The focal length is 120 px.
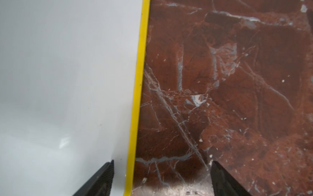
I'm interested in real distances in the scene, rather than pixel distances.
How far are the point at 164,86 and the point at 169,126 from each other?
32 mm

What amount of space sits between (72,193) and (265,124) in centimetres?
17.3

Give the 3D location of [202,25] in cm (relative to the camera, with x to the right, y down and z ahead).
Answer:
(4.0, -5.9, 10.3)

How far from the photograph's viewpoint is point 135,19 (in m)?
0.101

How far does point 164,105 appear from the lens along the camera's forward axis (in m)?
0.102

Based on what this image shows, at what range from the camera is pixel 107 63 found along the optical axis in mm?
101

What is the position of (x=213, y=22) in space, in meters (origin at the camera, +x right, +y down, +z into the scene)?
(0.050, -0.061, 0.103)

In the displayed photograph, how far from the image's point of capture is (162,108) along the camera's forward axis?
4.03 inches

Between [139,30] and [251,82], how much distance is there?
105 mm

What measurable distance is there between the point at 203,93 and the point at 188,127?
0.031 m

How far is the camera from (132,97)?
0.328 feet

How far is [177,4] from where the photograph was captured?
0.104m

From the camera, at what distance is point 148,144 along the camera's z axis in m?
0.102

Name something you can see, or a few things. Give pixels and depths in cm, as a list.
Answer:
- yellow-rimmed whiteboard (63,77): 10.1 cm

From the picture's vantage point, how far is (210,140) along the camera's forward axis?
10.1 centimetres
